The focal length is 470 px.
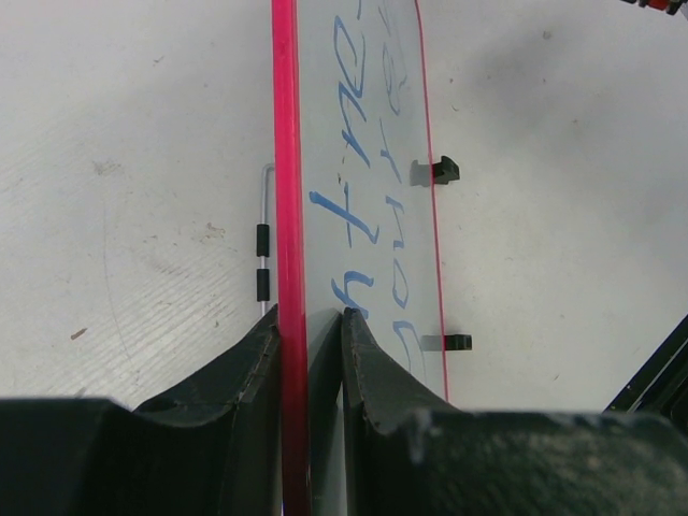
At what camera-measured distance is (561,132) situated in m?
0.479

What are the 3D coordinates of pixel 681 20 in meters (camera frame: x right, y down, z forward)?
(0.393, -0.276, 0.551)

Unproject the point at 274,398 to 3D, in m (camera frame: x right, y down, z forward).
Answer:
(-0.014, 0.029, 0.096)

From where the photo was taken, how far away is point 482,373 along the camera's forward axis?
1.360 ft

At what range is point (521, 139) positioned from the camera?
0.465 meters

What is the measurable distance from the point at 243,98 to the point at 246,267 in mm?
146

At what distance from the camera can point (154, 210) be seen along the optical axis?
0.365 metres

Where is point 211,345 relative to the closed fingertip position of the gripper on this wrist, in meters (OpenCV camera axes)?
(-0.095, 0.050, 0.211)

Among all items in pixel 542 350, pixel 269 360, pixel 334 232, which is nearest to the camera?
pixel 269 360

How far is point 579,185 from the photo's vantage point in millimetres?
474

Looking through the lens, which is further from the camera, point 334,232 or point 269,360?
point 334,232

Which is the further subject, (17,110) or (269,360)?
(17,110)

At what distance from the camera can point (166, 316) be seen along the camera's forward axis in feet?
1.164

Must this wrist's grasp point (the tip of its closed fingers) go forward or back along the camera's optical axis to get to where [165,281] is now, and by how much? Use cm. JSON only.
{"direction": "forward", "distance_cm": 21.0}

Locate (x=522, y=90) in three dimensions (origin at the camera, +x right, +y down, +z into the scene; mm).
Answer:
(181, -169, 475)

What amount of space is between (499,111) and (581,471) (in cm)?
48.0

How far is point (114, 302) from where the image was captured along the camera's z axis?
34.7cm

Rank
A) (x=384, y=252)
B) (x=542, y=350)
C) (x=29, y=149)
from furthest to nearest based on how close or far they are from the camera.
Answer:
(x=542, y=350) → (x=29, y=149) → (x=384, y=252)

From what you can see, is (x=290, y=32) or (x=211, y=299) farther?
(x=211, y=299)

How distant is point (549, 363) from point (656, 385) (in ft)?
0.404

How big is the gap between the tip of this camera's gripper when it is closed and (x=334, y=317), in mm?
15

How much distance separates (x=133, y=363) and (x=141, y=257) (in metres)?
0.081

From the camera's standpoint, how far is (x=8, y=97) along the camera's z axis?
349mm

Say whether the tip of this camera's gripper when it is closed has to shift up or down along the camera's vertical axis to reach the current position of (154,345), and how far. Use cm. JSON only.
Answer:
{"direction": "down", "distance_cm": 4.8}

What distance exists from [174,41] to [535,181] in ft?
1.168

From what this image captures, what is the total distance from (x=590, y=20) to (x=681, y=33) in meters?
0.125

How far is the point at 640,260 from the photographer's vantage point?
1.571 feet
